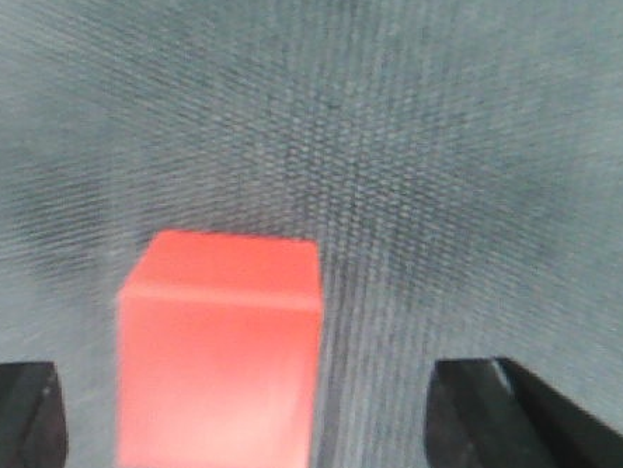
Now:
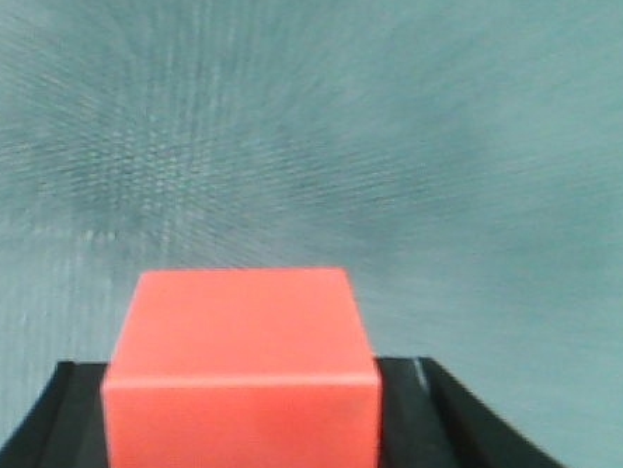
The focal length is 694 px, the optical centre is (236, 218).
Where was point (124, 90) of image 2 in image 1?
[126, 105]
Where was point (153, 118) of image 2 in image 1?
[156, 133]
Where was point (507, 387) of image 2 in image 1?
hidden
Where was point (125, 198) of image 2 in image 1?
[131, 213]
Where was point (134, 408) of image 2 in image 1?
moved
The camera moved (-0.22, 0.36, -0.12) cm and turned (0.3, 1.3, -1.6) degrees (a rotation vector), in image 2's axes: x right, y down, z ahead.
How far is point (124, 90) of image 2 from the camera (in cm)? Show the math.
Match in image 1: (126, 105)
Lens distortion: small
Without the rotation = (126, 105) rotated by (-0.3, -1.3, 1.6) degrees = (113, 105)
Parallax in y = 105 - 90 = 15 px
Pixels from centre = 105 - 218 = -113 px
Depth = (focal length * move down - pixels from centre * move ahead) / parallax = (694 * 0.36 - (-113) * (-0.12)) / 15 = (249.84 - 13.56) / 15 = 236.28 / 15 = 15.8 cm
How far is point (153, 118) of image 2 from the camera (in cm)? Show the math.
Match in image 1: (156, 133)
Lens distortion: small
Without the rotation = (156, 133) rotated by (-0.3, -1.3, 1.6) degrees = (142, 134)
Parallax in y = 134 - 118 = 16 px
Pixels from centre = 134 - 218 = -84 px
Depth = (focal length * move down - pixels from centre * move ahead) / parallax = (694 * 0.36 - (-84) * (-0.12)) / 16 = (249.84 - 10.08) / 16 = 239.76 / 16 = 15.0 cm
